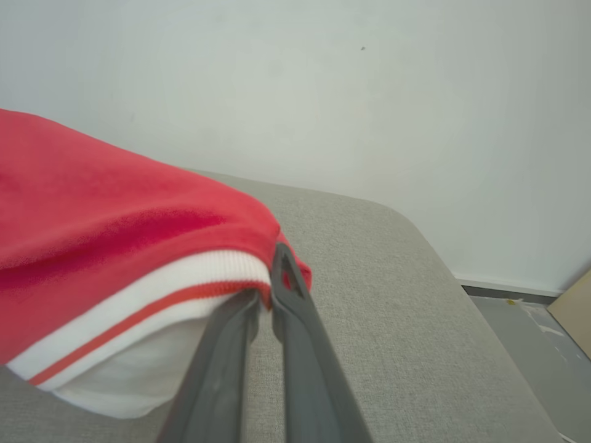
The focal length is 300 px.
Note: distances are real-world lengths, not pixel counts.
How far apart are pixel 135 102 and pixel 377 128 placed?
47.0 centimetres

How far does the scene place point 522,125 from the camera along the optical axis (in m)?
0.678

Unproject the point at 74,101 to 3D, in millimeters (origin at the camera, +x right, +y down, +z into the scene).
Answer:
(-401, -220, 530)

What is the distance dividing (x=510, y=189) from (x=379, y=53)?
480 mm

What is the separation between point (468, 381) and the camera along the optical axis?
26.9 cm

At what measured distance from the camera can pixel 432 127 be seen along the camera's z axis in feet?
2.148

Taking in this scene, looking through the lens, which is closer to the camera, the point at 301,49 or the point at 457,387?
the point at 457,387

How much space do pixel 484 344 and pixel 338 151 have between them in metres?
0.449

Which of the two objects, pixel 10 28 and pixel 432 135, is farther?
pixel 432 135

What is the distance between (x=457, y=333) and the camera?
31.6cm

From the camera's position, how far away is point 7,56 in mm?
477

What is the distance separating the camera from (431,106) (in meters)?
0.633

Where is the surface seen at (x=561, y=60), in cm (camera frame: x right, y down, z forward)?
(51.9, -31.4, 61.4)

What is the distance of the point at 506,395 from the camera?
27.2 centimetres

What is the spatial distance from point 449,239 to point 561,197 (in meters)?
0.296

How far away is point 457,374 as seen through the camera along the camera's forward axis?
27.0cm

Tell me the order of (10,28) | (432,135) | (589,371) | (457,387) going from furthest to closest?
(589,371) > (432,135) > (10,28) > (457,387)
